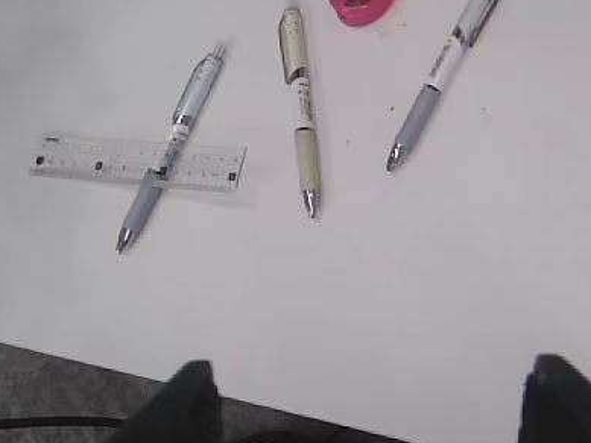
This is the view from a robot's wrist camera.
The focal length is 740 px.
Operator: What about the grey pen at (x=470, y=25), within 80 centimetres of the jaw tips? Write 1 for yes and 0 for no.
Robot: 1
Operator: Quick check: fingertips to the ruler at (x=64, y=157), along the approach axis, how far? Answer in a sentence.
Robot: The along-axis distance from the fingertips to the ruler at (x=64, y=157) works out to 37.6 centimetres.
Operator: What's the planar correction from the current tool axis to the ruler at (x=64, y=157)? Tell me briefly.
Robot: The gripper should go 19.4 centimetres left and 9.2 centimetres down.
